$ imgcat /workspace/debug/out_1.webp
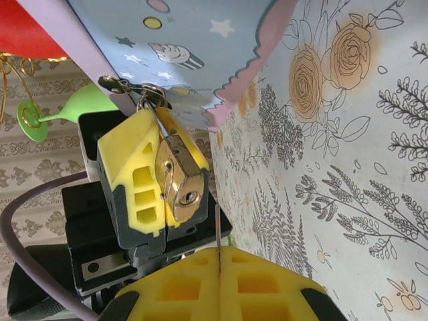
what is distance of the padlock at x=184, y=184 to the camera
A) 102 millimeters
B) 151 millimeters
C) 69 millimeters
A) 102 millimeters
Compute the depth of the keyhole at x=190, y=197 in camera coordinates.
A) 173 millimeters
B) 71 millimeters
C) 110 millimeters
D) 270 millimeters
C) 110 millimeters
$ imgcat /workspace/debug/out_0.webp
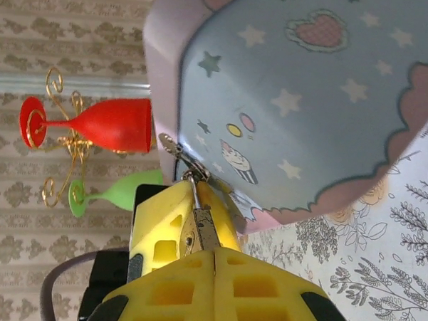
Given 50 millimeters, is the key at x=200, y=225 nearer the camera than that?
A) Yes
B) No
B) No
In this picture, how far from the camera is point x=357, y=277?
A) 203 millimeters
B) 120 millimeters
A) 203 millimeters
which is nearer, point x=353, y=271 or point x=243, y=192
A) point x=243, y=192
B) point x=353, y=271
A) point x=243, y=192
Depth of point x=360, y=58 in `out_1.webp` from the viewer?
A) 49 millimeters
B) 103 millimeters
B) 103 millimeters
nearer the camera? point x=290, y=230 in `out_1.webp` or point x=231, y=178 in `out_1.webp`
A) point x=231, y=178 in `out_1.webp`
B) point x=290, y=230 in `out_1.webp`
B) point x=290, y=230 in `out_1.webp`
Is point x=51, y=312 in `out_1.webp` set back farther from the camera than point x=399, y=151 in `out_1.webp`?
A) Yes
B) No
A) Yes
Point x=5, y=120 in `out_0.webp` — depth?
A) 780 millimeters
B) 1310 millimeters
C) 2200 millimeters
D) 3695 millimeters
A) 780 millimeters
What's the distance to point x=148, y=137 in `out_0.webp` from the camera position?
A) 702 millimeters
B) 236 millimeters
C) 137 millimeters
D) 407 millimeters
D) 407 millimeters
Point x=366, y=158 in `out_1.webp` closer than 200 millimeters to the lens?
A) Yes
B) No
A) Yes
